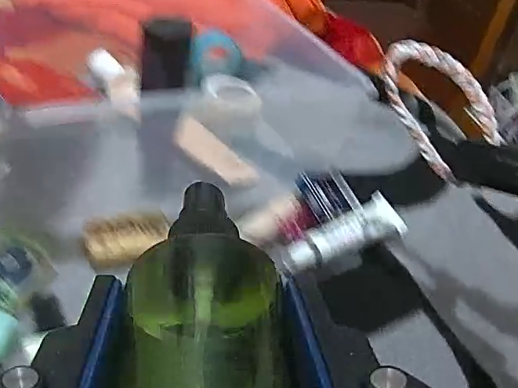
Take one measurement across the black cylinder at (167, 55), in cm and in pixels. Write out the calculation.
Actual span ~ 2.4 cm
Opposite edges: (139, 52), (191, 58)
Apparent span = sqrt((191 - 139)**2 + (58 - 52)**2) = 52 px
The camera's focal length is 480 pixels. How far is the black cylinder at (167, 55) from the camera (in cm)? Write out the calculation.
Distance from the camera = focal length * actual span / apparent span = 480 * 2.4 / 52 = 22.2 cm
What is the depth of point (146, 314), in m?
0.100
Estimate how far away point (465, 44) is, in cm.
205.8
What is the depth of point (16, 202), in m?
0.200
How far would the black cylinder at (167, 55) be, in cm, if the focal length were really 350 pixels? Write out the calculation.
Distance from the camera = focal length * actual span / apparent span = 350 * 2.4 / 52 = 16.2 cm
